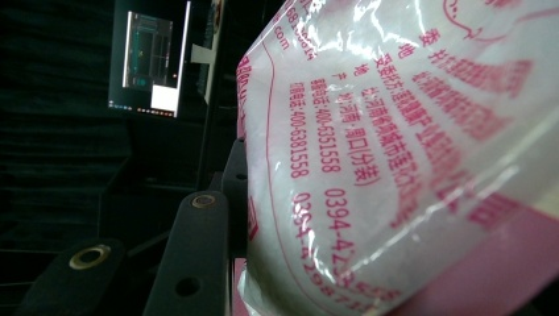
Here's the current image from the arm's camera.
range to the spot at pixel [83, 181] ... 206 centimetres.
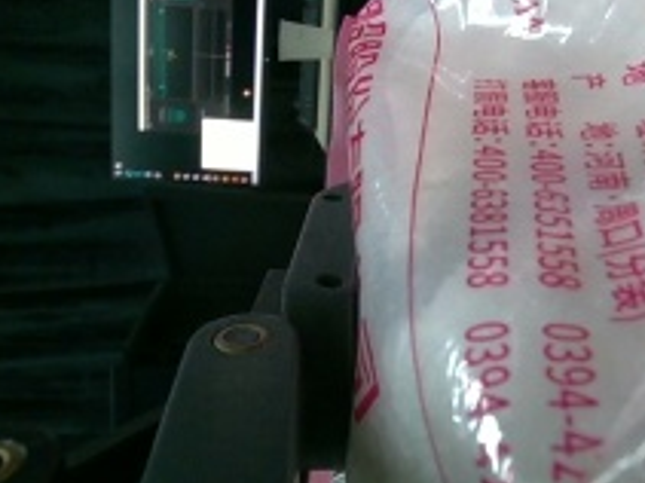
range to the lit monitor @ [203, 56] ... 187 centimetres.
